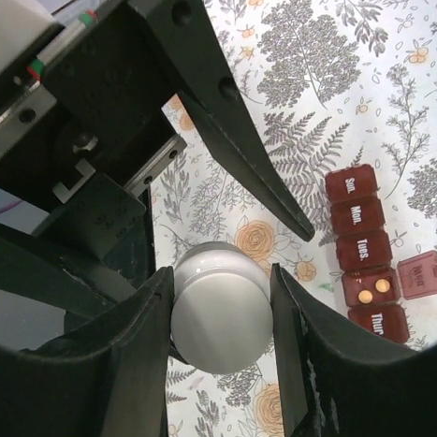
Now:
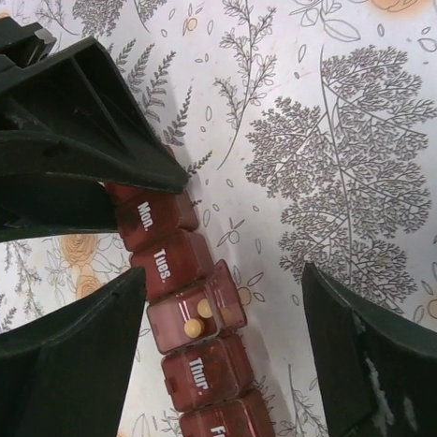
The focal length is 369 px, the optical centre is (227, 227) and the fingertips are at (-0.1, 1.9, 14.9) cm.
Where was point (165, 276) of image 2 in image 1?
[363, 256]
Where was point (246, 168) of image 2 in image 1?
[408, 199]
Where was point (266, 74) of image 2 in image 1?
[422, 144]
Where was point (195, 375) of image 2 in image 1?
[374, 324]
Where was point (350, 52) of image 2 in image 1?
out of view
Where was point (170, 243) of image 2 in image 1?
[371, 236]
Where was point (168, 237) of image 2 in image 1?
[371, 232]
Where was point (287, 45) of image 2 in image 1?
out of view
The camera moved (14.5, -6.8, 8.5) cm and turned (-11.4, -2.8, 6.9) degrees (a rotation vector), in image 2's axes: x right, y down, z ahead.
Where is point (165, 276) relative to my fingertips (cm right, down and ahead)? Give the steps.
Same point in image 1: (363, 256)
Lens distortion: small
Without the rotation = (363, 256) rotated by (11.4, 2.8, -6.9) degrees = (383, 164)
Shift in x = 383 - 165 = 218 px
Pixels from centre = 383 - 227 = 156 px
Depth = (focal length * move right - pixels from centre * move ahead) / shift = (369 * 14.5 - 156 * 8.5) / 218 = (5350.5 - 1326) / 218 = 4024.5 / 218 = 18.5 cm
Right of the camera = (x - centre x) * depth / focal length = (165 - 227) * 18.5 / 369 = -3.1 cm
Down from the camera = (y - centre y) * depth / focal length = (276 - 227) * 18.5 / 369 = 2.5 cm
From the fingertips = (right, down, depth) - fingertips = (-3.1, 2.5, 18.5) - (-0.1, 1.9, 14.9) = (-3.0, 0.6, 3.6) cm
Would closing now pinch that exact spot? no
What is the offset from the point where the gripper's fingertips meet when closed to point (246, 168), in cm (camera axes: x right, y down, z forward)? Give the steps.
Same point in image 1: (408, 199)
Lens distortion: small
Without the rotation = (408, 199) rotated by (11.4, 2.8, -6.9) degrees = (430, 97)
Shift in x = 430 - 246 = 184 px
Pixels from centre = 430 - 227 = 203 px
Depth = (focal length * move right - pixels from centre * move ahead) / shift = (369 * 14.5 - 203 * 8.5) / 184 = (5350.5 - 1725.5) / 184 = 3625 / 184 = 19.7 cm
Right of the camera = (x - centre x) * depth / focal length = (246 - 227) * 19.7 / 369 = 1.0 cm
Down from the camera = (y - centre y) * depth / focal length = (168 - 227) * 19.7 / 369 = -3.1 cm
From the fingertips = (right, down, depth) - fingertips = (1.0, -3.1, 19.7) - (-0.1, 1.9, 14.9) = (1.1, -5.0, 4.8) cm
Would closing now pinch that exact spot? no
